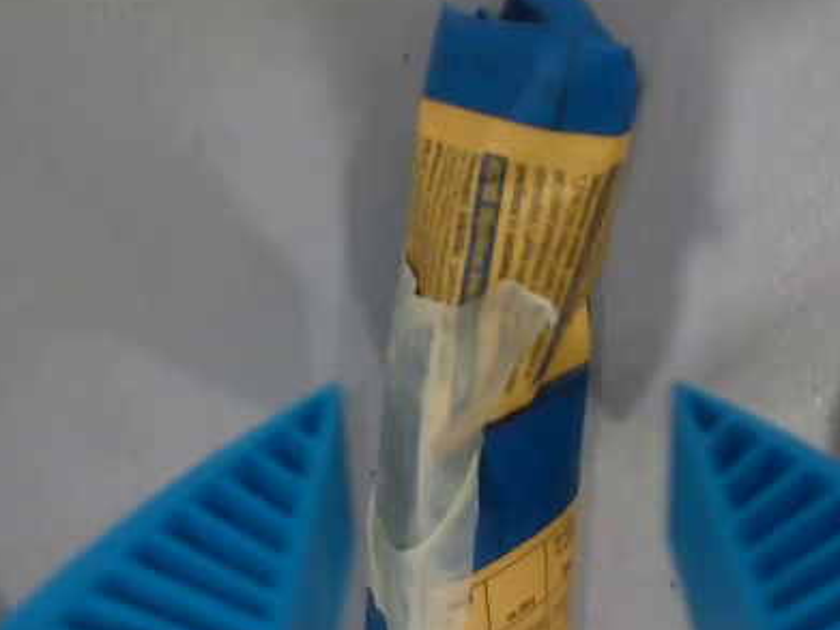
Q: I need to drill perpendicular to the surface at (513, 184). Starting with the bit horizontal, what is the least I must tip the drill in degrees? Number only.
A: 79
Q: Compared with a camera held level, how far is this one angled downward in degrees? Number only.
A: 70
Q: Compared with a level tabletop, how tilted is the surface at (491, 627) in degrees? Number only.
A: 41
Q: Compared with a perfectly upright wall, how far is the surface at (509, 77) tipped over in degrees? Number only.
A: 35
